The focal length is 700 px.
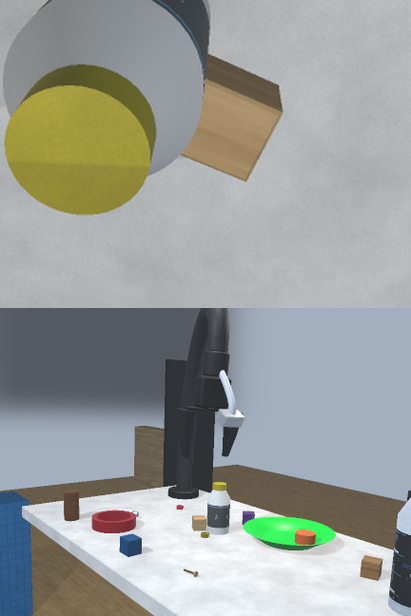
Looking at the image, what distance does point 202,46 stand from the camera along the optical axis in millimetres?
197

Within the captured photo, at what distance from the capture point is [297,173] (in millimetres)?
270

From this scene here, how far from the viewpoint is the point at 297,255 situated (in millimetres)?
287

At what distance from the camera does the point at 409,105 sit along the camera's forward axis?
10.10 inches

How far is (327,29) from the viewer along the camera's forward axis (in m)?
0.25

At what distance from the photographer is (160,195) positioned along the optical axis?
0.28 metres

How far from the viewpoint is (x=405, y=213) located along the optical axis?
27.7 centimetres
